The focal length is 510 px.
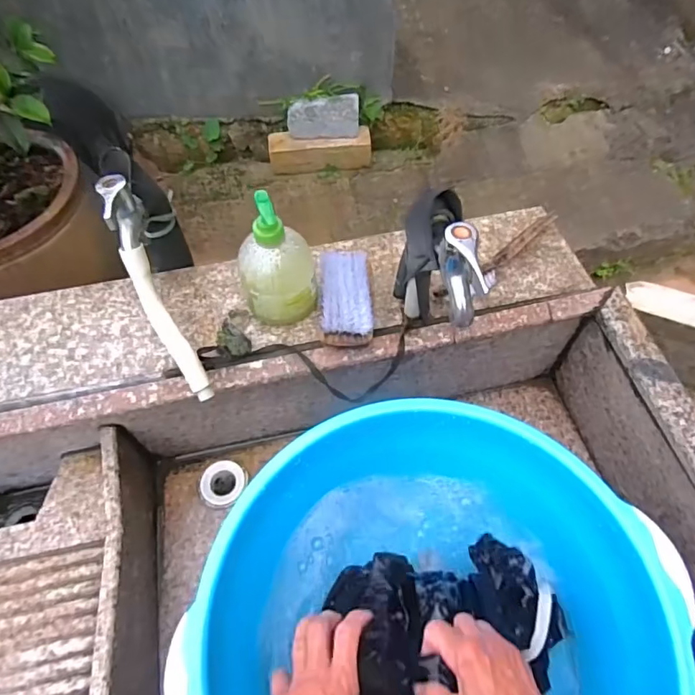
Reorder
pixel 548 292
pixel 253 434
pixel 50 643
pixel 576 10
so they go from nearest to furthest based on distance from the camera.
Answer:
pixel 50 643 < pixel 548 292 < pixel 253 434 < pixel 576 10

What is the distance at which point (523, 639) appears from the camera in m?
0.47

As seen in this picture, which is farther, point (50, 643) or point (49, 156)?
point (49, 156)

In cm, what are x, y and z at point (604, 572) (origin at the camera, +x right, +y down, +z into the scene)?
(26.2, 22.9, 51.4)

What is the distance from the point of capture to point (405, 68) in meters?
1.43

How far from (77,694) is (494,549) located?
1.447 ft

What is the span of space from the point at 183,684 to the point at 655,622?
418 millimetres

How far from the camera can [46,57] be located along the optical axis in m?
0.78

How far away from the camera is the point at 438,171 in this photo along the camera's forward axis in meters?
1.40

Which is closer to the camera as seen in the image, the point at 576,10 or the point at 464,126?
the point at 464,126

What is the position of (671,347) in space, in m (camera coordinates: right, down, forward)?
(0.668, 0.001, 1.041)

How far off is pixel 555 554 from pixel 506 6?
175.2 cm

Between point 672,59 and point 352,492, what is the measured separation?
5.540ft

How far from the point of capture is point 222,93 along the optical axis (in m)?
1.26

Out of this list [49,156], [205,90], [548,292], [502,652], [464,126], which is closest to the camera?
[502,652]

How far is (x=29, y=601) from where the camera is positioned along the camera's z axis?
531 mm

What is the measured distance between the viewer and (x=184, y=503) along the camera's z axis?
69.0 cm

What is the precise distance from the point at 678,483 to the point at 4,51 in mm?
1100

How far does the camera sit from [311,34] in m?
1.18

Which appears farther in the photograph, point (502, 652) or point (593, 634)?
point (593, 634)

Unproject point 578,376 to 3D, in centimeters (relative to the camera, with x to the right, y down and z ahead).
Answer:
(31.7, 4.0, 69.3)

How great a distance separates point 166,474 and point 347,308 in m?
0.37

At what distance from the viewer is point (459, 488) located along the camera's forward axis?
63.7 cm
